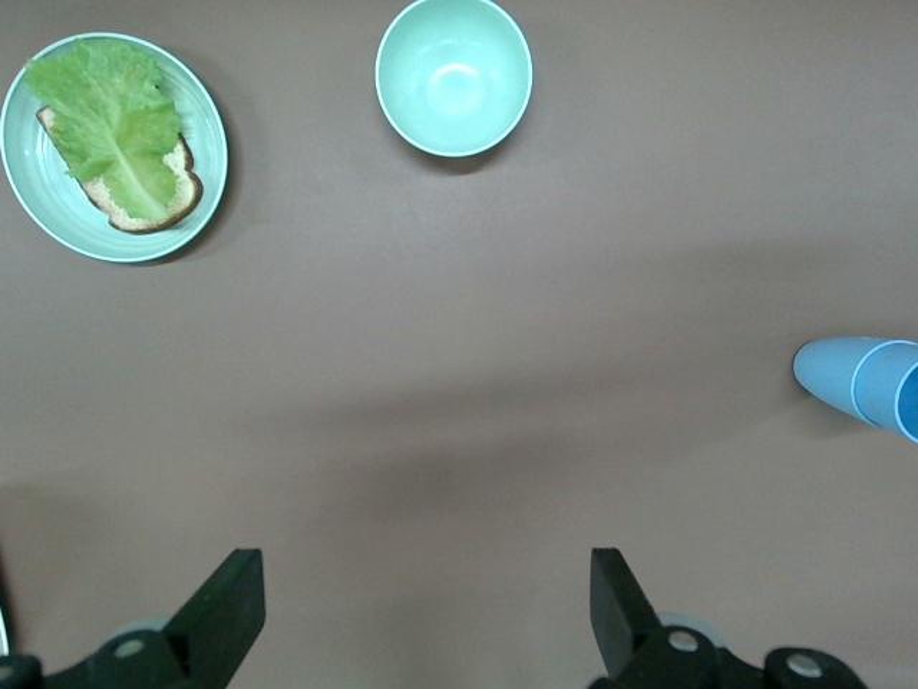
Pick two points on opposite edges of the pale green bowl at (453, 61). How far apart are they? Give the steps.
Physical size: about 13.4 cm
Edges: (376, 78), (531, 78)
Size in the image = 531 - 376 = 155 px
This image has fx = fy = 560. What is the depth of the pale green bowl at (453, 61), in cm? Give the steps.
Distance from the camera = focal length * physical size / size in the image = 560 * 13.4 / 155 = 48.4 cm
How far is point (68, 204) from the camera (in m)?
0.520
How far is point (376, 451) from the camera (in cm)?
57.9
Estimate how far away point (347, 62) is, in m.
0.521
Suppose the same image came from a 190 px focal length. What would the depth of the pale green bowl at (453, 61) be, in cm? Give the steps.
Distance from the camera = focal length * physical size / size in the image = 190 * 13.4 / 155 = 16.4 cm
